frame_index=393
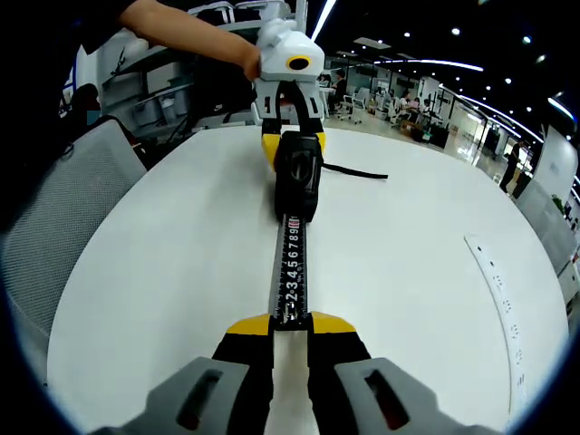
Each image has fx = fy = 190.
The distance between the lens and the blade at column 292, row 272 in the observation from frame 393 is 148 millimetres.
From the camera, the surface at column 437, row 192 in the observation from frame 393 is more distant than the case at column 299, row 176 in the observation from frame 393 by 118 millimetres.
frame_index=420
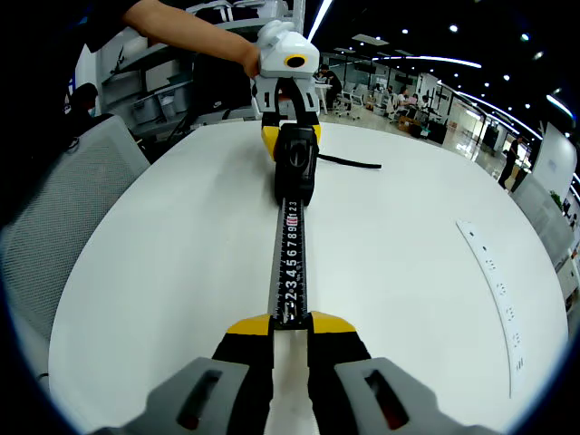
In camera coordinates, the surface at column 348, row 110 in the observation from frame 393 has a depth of 3899 millimetres.
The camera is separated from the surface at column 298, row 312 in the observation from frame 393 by 122 millimetres.
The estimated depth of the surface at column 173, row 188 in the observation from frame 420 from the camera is 253 millimetres.
